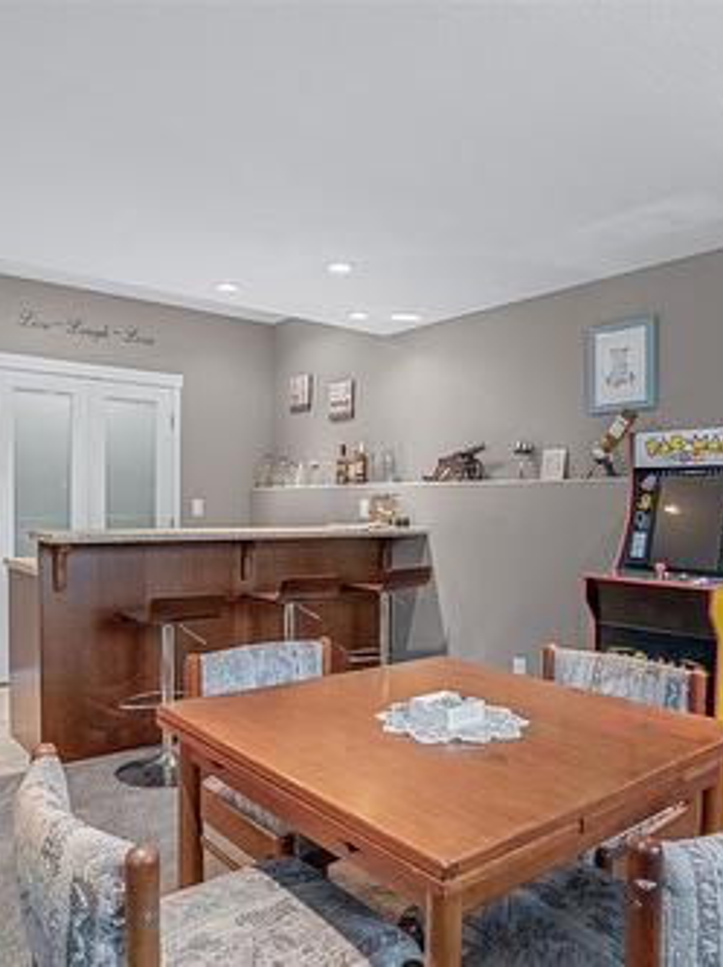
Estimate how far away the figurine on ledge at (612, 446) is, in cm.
391.8
